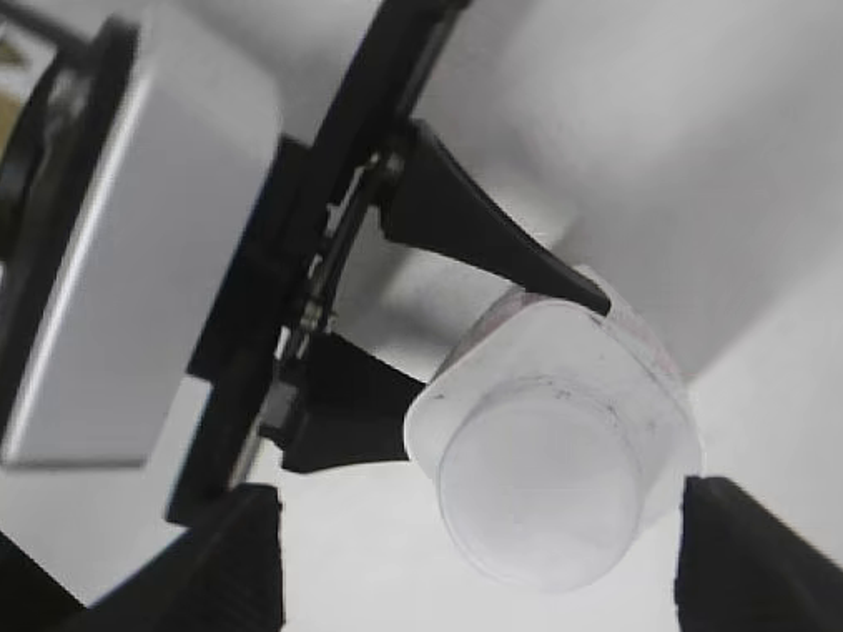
gap fingertips the cap seen at x=539, y=483 (mm) = 40
